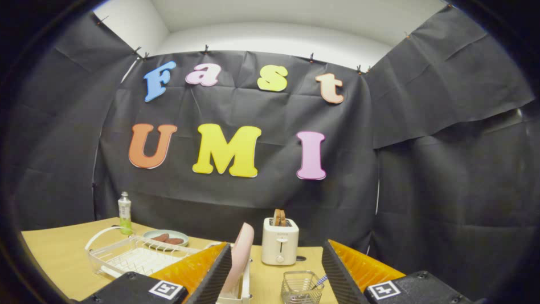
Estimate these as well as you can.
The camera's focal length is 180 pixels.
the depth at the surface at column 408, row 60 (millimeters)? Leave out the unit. 684
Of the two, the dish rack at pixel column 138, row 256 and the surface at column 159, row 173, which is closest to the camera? dish rack at pixel column 138, row 256
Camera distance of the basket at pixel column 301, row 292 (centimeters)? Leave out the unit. 23.7
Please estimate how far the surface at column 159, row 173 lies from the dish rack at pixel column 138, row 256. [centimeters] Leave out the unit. 60.7
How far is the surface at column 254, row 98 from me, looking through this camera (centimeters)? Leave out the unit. 106.1
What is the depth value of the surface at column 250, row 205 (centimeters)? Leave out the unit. 88.3
